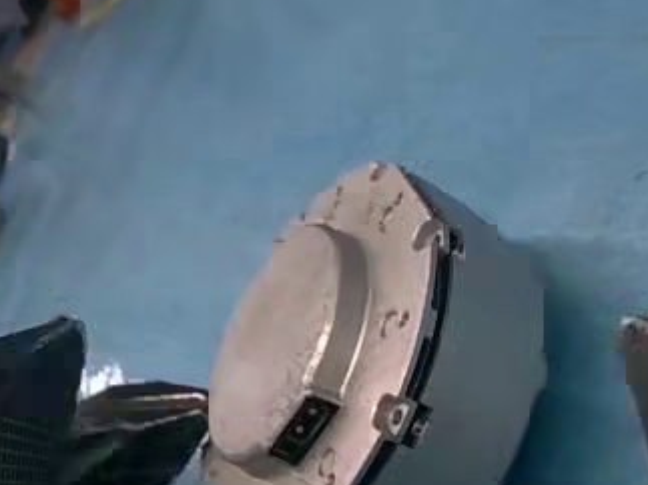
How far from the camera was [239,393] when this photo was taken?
0.184 meters

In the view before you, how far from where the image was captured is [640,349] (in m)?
0.099

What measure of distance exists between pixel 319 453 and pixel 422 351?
0.032 metres

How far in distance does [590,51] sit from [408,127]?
6.8cm

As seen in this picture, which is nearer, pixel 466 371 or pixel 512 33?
pixel 466 371

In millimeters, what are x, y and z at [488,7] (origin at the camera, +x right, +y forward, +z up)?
(55, 270, 79)

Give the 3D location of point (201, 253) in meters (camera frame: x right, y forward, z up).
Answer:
(-0.055, 0.350, -0.005)

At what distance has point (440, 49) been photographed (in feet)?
0.921

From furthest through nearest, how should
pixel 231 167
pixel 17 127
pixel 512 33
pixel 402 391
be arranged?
pixel 17 127, pixel 231 167, pixel 512 33, pixel 402 391

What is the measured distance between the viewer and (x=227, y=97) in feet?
1.360

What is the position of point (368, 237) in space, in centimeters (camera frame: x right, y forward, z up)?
(1.0, 18.2, 0.1)

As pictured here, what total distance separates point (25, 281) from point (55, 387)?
1.631 ft

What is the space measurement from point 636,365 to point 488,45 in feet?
0.588

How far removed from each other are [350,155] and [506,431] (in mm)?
154

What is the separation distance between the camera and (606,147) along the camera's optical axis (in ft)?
0.669

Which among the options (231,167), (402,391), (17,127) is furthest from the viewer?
(17,127)

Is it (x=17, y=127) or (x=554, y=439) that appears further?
(x=17, y=127)

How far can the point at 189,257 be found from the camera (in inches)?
14.16

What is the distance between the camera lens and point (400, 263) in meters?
0.165

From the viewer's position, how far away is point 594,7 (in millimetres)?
231

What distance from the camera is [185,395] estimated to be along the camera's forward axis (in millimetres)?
208

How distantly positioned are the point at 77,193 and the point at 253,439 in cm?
41.7

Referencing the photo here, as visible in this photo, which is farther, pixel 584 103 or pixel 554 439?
pixel 584 103
